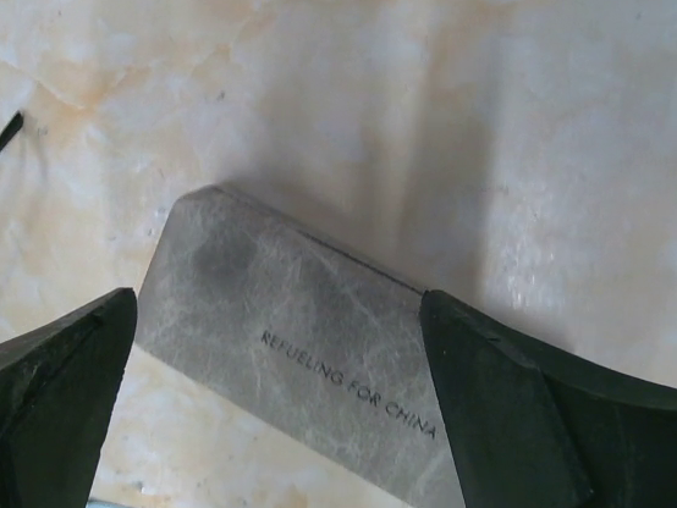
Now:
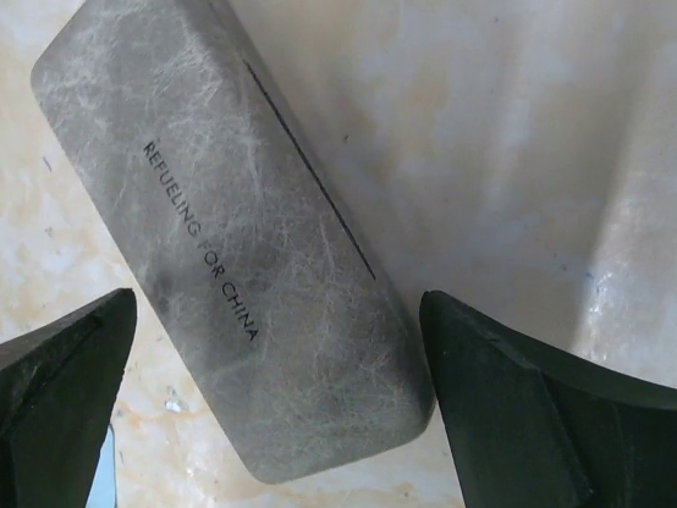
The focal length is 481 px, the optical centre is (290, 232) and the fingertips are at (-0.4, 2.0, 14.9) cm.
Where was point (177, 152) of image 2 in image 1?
[291, 327]
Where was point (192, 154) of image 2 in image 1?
[305, 322]
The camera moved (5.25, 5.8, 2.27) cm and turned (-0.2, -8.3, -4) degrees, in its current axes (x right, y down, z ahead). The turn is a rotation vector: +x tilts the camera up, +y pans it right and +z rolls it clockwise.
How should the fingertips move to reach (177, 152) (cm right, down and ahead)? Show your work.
Match in image 1: (291, 327)
Lens distortion: small
Corrected for the turn = (291, 327) rotated by (0.2, 8.3, 4) degrees = (354, 328)
Shift in x = 354 - 177 = 177 px
Pixels from centre = 354 - 290 = 64 px
Depth = (focal length * move right - pixels from centre * move ahead) / shift = (481 * 5.25 - 64 * 2.27) / 177 = (2525.25 - 145.28) / 177 = 2379.97 / 177 = 13.4 cm
Right of the camera = (x - centre x) * depth / focal length = (177 - 290) * 13.4 / 481 = -3.1 cm
Down from the camera = (y - centre y) * depth / focal length = (152 - 232) * 13.4 / 481 = -2.2 cm
Offset = (right, down, depth) - fingertips = (-3.1, -2.2, 13.4) - (-0.4, 2.0, 14.9) = (-2.7, -4.2, -1.5) cm
Would closing now pinch that exact spot? no
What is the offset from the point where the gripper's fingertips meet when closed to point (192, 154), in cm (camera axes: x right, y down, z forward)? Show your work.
Match in image 1: (305, 322)
Lens distortion: small
Corrected for the turn = (305, 322) rotated by (0.2, 8.3, 4) degrees = (369, 325)
Shift in x = 369 - 192 = 177 px
Pixels from centre = 369 - 290 = 79 px
Depth = (focal length * move right - pixels from centre * move ahead) / shift = (481 * 5.25 - 79 * 2.27) / 177 = (2525.25 - 179.33) / 177 = 2345.92 / 177 = 13.3 cm
Right of the camera = (x - centre x) * depth / focal length = (192 - 290) * 13.3 / 481 = -2.7 cm
Down from the camera = (y - centre y) * depth / focal length = (154 - 232) * 13.3 / 481 = -2.2 cm
Offset = (right, down, depth) - fingertips = (-2.7, -2.2, 13.3) - (-0.4, 2.0, 14.9) = (-2.3, -4.2, -1.6) cm
Would closing now pinch that exact spot? no
